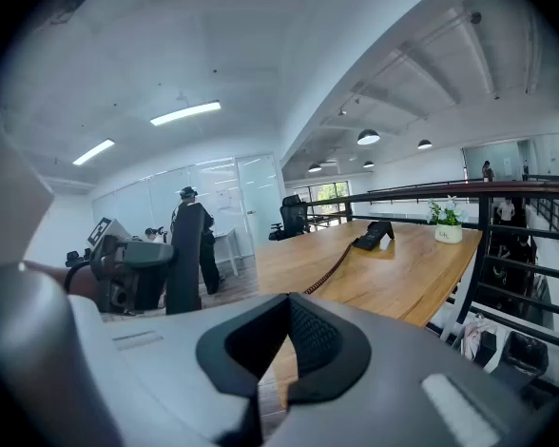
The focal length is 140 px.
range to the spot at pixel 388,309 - 0.8 ft
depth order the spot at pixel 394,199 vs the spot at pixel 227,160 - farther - the spot at pixel 227,160
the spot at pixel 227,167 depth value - 10.8 ft
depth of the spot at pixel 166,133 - 9.2 ft
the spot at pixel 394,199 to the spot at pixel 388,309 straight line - 3.3 ft
